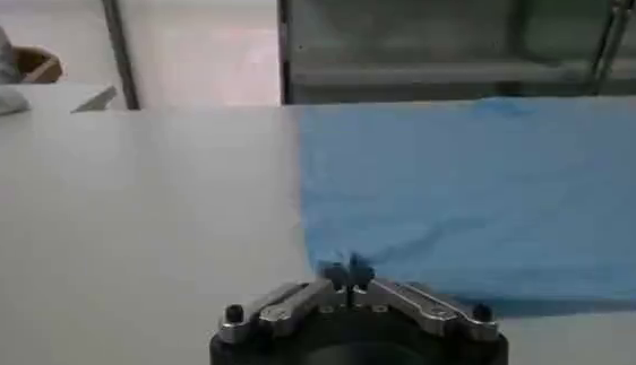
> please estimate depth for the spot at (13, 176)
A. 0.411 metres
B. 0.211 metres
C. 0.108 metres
A
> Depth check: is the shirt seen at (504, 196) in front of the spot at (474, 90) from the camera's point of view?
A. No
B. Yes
B
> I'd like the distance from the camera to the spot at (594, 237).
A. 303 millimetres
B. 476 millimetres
A
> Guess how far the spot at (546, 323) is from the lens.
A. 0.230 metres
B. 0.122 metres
A
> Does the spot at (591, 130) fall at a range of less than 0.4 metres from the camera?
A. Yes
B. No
B
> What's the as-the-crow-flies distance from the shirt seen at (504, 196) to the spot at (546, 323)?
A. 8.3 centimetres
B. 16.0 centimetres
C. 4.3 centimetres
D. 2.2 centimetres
B
